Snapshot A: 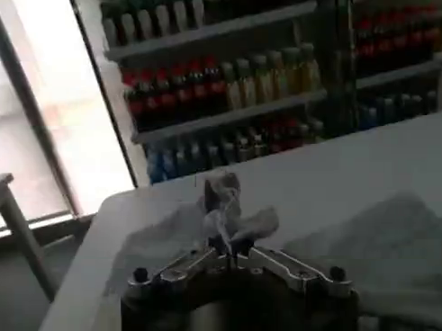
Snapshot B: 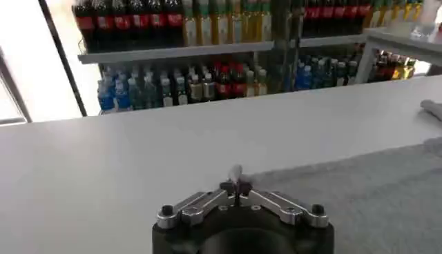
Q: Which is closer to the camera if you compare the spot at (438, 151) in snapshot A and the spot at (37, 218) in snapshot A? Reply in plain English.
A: The spot at (438, 151) in snapshot A is in front.
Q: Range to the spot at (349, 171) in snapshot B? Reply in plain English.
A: Somewhere near 0.235 meters.
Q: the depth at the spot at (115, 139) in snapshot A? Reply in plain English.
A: Approximately 1.909 meters.
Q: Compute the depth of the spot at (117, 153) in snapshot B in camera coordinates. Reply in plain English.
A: 0.278 meters from the camera.
